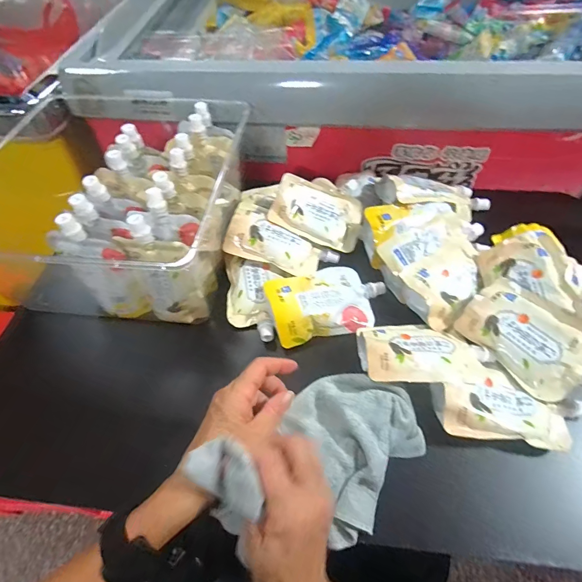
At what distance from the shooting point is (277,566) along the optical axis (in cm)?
24.9

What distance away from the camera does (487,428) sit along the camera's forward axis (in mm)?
349

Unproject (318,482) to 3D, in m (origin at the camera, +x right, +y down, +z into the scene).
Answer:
(0.021, 0.147, 0.276)

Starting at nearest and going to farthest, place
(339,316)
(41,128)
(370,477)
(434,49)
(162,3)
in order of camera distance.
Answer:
(370,477) < (339,316) < (41,128) < (162,3) < (434,49)

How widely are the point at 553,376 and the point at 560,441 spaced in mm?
63

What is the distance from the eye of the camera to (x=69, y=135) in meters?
0.576

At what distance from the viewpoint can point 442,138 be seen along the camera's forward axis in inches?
20.78

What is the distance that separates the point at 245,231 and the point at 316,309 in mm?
139

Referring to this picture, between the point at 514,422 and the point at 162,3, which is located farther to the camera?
the point at 162,3

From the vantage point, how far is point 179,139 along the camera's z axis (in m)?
0.437

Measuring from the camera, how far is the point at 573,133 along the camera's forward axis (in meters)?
0.502

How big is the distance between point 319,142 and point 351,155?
54mm

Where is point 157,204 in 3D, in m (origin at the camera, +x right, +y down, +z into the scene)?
(-0.144, -0.093, 0.387)

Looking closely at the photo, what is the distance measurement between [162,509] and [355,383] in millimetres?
217

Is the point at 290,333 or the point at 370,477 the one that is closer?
the point at 370,477

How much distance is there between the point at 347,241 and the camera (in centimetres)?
50.6

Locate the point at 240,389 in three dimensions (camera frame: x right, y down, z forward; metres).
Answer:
(-0.045, 0.088, 0.322)

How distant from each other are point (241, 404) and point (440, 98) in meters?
0.537

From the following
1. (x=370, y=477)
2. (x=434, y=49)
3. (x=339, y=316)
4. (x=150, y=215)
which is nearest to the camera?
(x=370, y=477)

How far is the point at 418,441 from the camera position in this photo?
0.355 m

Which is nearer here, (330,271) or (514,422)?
(514,422)

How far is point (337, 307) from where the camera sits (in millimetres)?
444

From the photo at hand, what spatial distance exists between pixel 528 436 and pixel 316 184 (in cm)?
40.5
